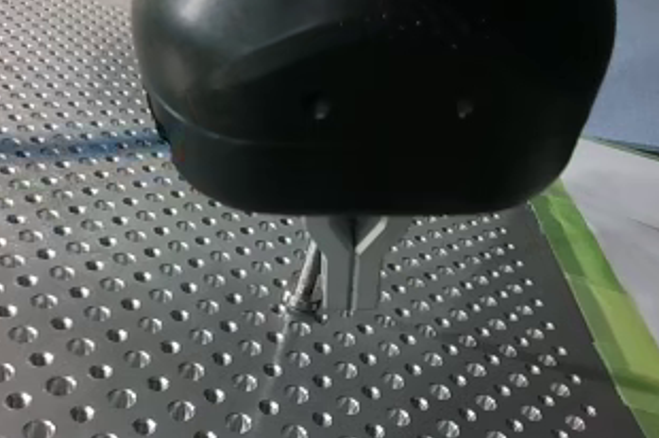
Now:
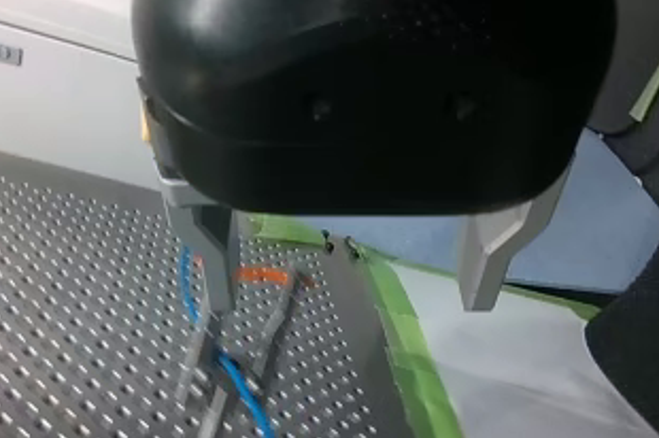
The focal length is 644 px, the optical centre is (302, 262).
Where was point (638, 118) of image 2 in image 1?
out of view
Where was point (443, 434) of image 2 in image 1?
[578, 244]
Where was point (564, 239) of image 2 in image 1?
out of view
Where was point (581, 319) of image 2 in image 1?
out of view
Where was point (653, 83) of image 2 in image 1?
out of view
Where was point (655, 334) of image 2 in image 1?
out of view
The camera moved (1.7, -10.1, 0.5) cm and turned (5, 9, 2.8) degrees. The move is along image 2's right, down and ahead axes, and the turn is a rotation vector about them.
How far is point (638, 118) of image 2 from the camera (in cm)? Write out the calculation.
In image 1: out of view, so can't triangulate
Depth by eye ≈ 108.1 cm
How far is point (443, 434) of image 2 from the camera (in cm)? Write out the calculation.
In image 1: (578, 244)
Lens distortion: small
Corrected for the turn = (578, 244) rotated by (-5, -9, -2.8) degrees = (465, 289)
Shift in y = 289 - 434 = -145 px
Pixels from centre = 289 - 262 = 27 px
Depth = (focal length * move down - pixels from centre * move ahead) / shift = (644 * (-10.1) - 27 * 0.5) / (-145) = (-6504.4 - 13.5) / (-145) = -6517.9 / (-145) = 45.0 cm
